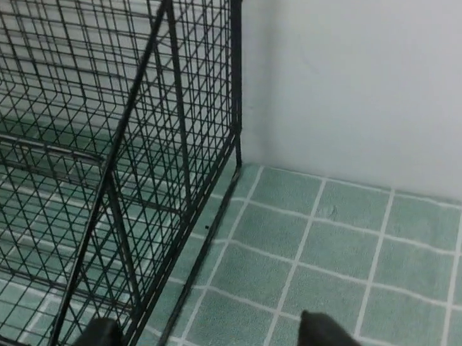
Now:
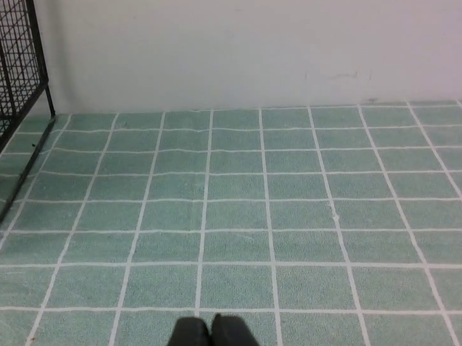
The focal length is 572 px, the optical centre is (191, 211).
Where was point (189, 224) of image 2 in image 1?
out of view
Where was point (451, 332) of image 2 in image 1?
out of view
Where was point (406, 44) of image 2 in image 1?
out of view
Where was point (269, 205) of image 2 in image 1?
out of view
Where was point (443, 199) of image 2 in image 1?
out of view
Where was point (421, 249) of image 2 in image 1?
out of view
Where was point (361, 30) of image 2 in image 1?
out of view
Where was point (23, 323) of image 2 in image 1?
out of view
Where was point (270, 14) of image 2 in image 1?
out of view
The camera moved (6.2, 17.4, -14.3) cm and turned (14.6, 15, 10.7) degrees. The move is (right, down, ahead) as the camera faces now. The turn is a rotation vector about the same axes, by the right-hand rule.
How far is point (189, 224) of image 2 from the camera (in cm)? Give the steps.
Match in image 1: out of view, so can't triangulate
Depth ≈ 39.9 cm
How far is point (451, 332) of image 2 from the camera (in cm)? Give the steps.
Match in image 1: out of view, so can't triangulate
Depth ≈ 30.4 cm
